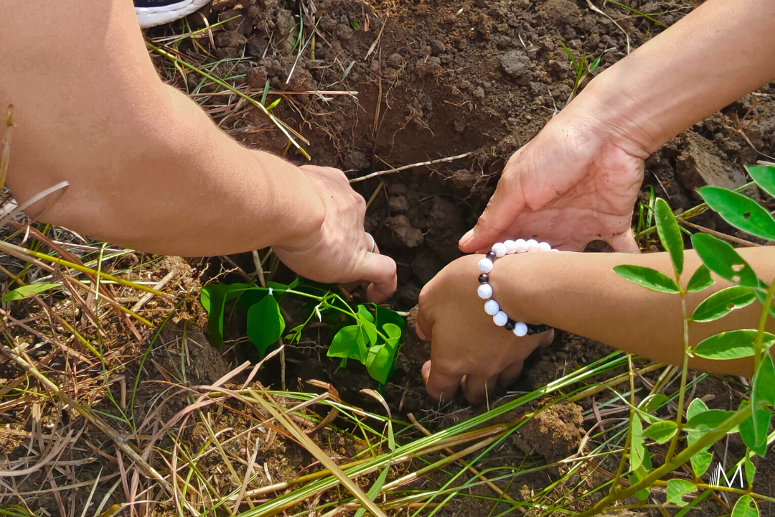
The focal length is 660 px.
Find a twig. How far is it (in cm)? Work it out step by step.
Pixel: (413, 165)
Edges: (349, 181), (475, 151)
Size in pixels = √((475 - 349)² + (181 - 151)²) = 130 px
True size ≈ 10.9 cm
Depth = focal length × true size / size in pixels = 660 × 10.9 / 130 = 55.3 cm
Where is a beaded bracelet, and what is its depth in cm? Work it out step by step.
Pixel: (487, 288)
Edges: (507, 240), (507, 329)
Size in pixels = 329 - 240 = 89 px
True size ≈ 6.1 cm
Depth = focal length × true size / size in pixels = 660 × 6.1 / 89 = 45.2 cm
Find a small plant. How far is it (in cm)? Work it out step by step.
Pixel: (326, 304)
Edges: (202, 296), (400, 342)
Size in pixels = √((400 - 202)² + (342 - 296)²) = 203 px
True size ≈ 15.2 cm
Depth = focal length × true size / size in pixels = 660 × 15.2 / 203 = 49.4 cm
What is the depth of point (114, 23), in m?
0.318
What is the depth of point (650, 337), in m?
0.367
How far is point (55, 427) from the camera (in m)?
0.437
